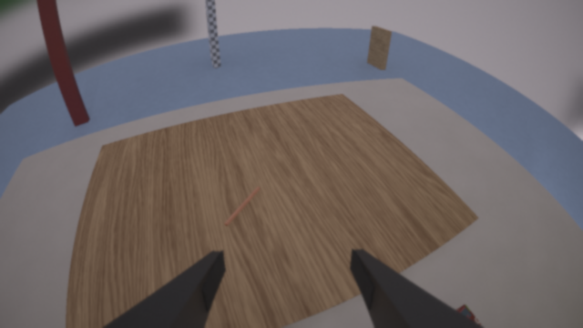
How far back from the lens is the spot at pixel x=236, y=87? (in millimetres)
1993 millimetres

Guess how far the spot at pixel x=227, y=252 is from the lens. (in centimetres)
20 centimetres

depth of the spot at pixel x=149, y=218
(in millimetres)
224 millimetres

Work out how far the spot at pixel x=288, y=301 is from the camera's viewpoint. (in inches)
7 inches

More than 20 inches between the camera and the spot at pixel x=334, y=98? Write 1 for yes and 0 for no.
0

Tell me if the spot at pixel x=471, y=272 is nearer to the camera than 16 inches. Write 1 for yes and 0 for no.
1

